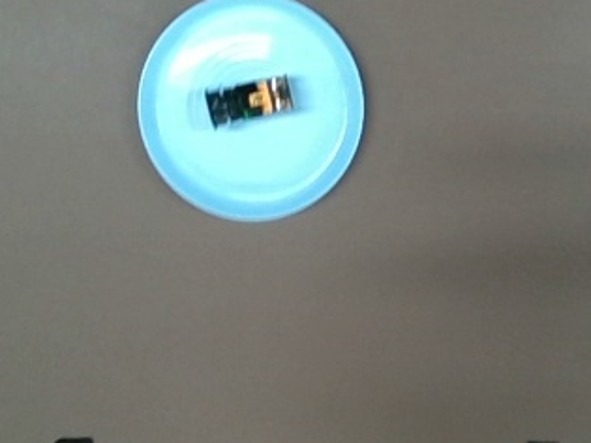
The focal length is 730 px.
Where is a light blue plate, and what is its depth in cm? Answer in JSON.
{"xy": [261, 169], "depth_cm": 61.4}
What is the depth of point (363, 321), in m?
0.646
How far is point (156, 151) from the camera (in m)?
0.605
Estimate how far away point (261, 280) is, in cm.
63.8
